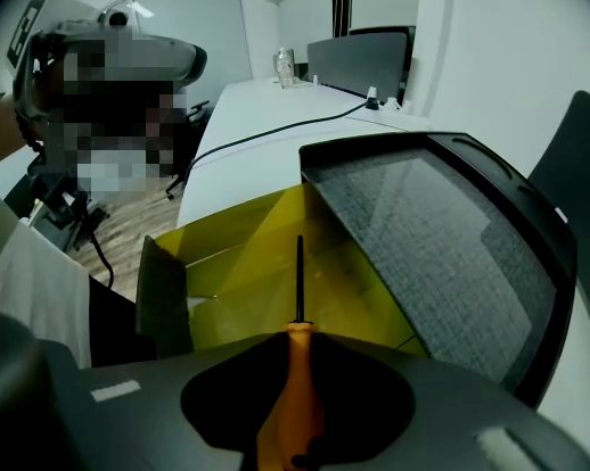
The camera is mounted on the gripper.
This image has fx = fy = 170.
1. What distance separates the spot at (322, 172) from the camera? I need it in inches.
5.1 in
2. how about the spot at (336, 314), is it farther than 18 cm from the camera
Nope
